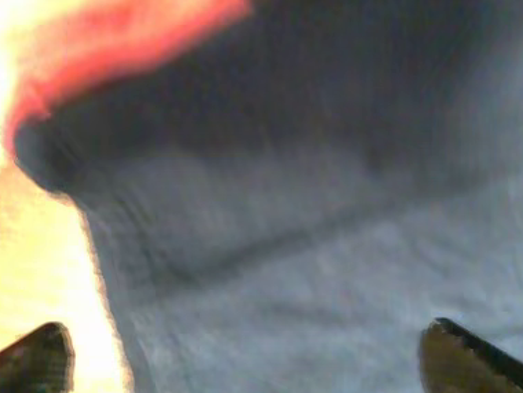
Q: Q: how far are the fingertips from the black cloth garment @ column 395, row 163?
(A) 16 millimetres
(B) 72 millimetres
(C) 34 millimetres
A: (B)
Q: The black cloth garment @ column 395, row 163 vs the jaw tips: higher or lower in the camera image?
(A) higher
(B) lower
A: (A)
